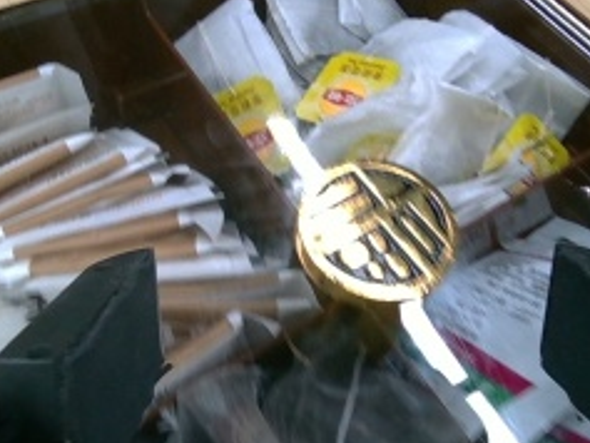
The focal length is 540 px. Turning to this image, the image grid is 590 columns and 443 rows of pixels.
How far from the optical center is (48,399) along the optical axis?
6.2 cm

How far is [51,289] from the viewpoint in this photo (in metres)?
0.13

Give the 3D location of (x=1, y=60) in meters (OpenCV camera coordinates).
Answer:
(-0.089, -0.049, 0.168)

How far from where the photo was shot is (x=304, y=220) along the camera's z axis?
0.11 m

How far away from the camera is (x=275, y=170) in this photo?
7.13 inches

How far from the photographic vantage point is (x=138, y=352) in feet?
0.28

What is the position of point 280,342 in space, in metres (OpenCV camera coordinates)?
(-0.003, 0.029, 0.127)

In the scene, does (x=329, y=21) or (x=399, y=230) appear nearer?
(x=399, y=230)

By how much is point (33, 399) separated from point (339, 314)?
0.08 m

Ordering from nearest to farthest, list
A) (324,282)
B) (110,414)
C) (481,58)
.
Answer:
(110,414)
(324,282)
(481,58)

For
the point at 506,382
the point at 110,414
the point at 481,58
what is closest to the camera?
the point at 110,414

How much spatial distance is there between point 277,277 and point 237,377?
0.03 meters

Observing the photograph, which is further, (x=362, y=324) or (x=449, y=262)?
(x=362, y=324)

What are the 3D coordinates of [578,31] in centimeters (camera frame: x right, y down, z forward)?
(9.9, -6.6, 18.8)

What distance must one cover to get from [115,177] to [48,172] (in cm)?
2.0

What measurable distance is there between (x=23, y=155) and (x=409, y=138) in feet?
0.39

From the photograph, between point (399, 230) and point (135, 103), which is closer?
point (399, 230)

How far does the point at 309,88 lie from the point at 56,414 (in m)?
0.15

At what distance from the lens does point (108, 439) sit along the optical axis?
0.07m

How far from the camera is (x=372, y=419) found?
0.375 feet

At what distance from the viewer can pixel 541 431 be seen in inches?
4.78

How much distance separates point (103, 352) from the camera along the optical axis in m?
0.07

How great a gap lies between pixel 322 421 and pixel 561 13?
16.5 centimetres
